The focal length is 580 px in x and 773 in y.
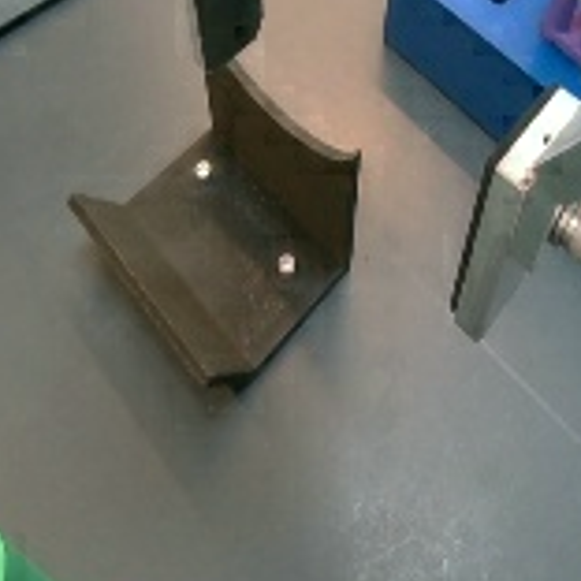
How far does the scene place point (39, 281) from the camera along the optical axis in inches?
13.65

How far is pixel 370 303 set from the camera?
0.335 m

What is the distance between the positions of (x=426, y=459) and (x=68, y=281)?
0.712 feet

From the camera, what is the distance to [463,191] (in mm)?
367

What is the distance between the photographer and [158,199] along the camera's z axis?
361mm

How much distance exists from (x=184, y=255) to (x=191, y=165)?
5.3cm

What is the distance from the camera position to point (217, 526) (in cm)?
28.6

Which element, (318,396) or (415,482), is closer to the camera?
(415,482)

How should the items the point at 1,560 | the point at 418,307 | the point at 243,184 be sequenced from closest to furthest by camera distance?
the point at 1,560
the point at 418,307
the point at 243,184

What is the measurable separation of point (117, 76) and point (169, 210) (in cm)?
11.0

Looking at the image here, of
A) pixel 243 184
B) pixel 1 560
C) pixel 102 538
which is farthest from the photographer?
pixel 243 184

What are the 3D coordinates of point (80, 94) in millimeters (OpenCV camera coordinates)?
(-148, -103, 410)

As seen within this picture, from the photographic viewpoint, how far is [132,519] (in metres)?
0.289

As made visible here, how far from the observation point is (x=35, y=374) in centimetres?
32.2

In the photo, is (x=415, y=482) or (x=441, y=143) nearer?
(x=415, y=482)

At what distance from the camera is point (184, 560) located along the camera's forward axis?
280mm

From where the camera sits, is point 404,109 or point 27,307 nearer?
point 27,307

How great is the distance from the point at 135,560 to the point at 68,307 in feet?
0.392

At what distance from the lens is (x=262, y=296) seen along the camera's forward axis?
1.084 feet

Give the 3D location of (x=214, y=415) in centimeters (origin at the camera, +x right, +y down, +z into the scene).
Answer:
(-4.0, 4.9, 31.0)

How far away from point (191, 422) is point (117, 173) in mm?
144

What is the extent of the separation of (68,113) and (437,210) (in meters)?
0.254

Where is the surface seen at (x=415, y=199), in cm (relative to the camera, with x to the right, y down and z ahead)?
(7.9, -4.4, 36.5)
